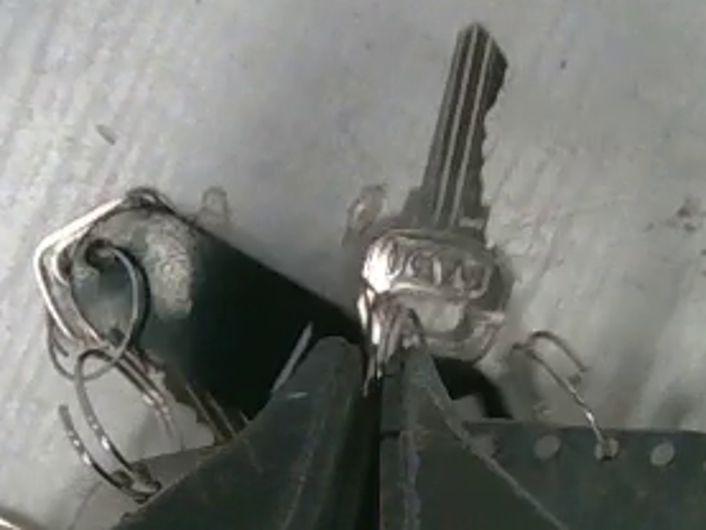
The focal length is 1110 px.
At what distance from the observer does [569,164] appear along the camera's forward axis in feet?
0.586

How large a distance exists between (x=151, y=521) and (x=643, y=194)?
0.385 feet

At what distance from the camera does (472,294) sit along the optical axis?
0.567 ft

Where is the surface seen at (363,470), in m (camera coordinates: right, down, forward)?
(0.001, 0.022, 0.119)

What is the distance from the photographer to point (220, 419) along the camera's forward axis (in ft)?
0.576

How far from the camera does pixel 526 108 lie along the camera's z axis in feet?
0.579

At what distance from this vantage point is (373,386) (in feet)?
0.485

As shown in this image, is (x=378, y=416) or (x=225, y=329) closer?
(x=378, y=416)

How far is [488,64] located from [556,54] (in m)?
0.011

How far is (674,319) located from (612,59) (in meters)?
0.045

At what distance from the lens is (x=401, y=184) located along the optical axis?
0.177m

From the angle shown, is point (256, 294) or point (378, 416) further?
point (256, 294)

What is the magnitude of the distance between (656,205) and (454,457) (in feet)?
0.313

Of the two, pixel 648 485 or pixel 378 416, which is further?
pixel 648 485

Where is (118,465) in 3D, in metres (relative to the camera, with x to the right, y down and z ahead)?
(-0.037, 0.032, 0.180)

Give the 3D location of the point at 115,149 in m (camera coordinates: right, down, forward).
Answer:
(-0.036, -0.018, 0.172)

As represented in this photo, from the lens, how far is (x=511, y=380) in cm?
18.1

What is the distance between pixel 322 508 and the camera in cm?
9.1

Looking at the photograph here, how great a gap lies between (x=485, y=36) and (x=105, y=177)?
0.063m

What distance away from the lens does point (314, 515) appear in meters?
0.088

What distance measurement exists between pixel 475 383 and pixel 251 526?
96mm
